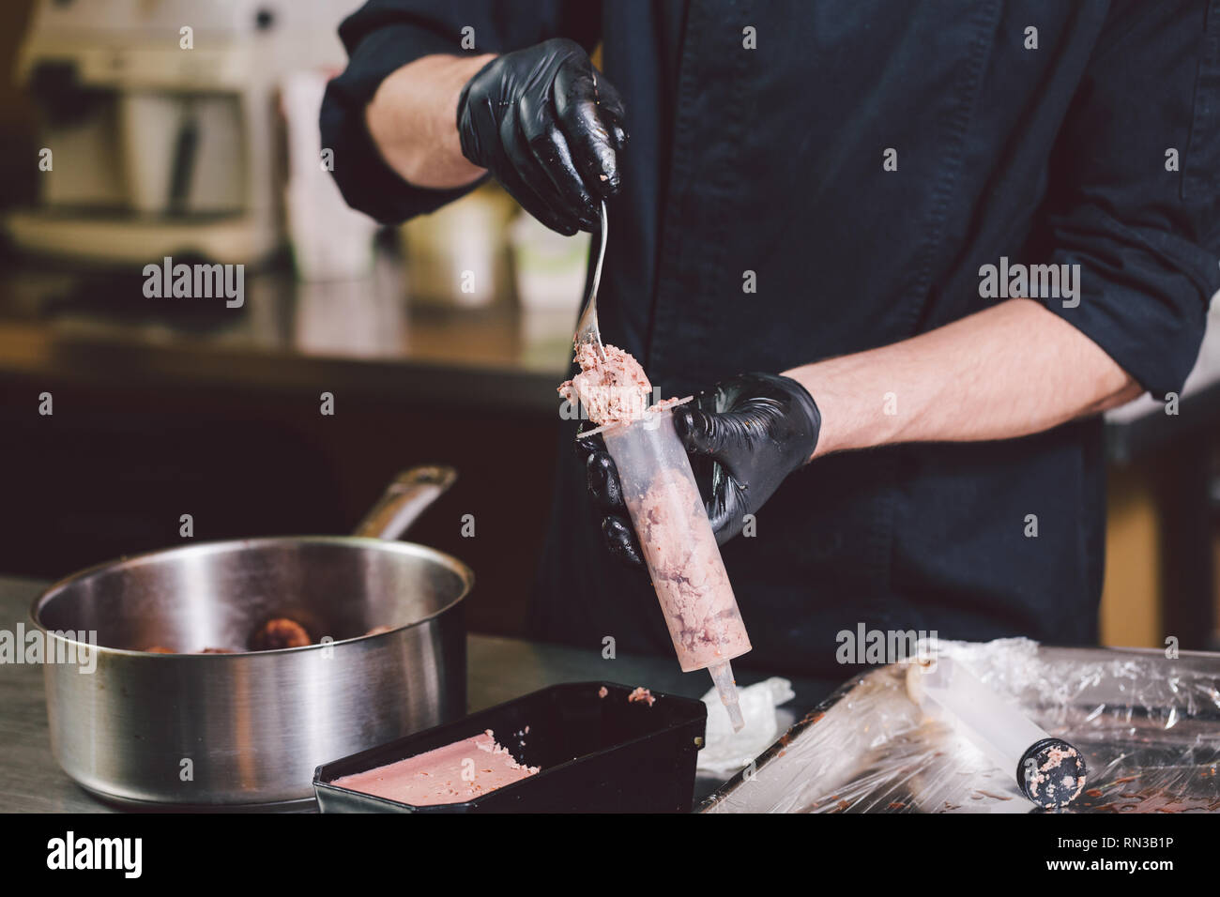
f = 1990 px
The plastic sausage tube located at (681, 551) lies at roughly 1093 mm from the camera.
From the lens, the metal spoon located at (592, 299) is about 1134 mm away.
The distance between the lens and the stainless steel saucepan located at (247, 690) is 1052 mm.
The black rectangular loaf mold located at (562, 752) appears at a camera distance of 1088 mm.
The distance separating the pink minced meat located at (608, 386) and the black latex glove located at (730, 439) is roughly 75 mm.
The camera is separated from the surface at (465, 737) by 1061 mm.
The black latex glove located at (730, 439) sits 1099 mm from the camera.
